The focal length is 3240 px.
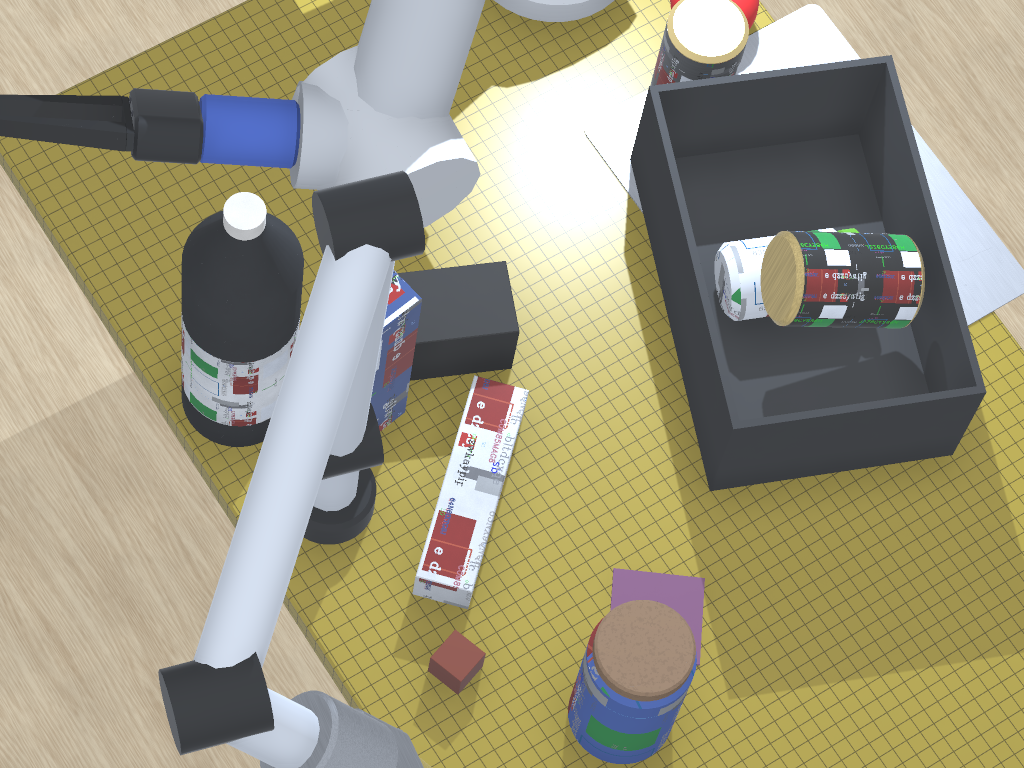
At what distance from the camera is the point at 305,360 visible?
201.4cm

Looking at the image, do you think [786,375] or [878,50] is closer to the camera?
[786,375]

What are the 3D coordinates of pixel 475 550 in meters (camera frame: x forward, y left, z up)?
(2.464, 0.028, -0.127)

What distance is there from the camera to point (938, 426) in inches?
98.92

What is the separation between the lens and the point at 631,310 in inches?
102.57

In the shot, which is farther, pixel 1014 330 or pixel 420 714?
pixel 1014 330

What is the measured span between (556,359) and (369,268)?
1.868 ft

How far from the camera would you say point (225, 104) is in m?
2.508

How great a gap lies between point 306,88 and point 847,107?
0.451m

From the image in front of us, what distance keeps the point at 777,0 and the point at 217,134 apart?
4.194ft

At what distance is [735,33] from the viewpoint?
101.52 inches

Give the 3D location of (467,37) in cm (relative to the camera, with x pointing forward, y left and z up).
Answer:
(249.5, 3.4, 26.7)

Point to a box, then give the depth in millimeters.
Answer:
(470,492), 2484 millimeters

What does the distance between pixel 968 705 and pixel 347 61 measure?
0.692 m

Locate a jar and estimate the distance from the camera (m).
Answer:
[632,681], 2.309 m

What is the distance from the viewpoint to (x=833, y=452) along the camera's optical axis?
8.264ft

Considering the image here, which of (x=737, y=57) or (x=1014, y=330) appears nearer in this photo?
(x=737, y=57)

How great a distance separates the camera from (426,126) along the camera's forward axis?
2.503m

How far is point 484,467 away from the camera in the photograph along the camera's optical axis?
8.182 feet
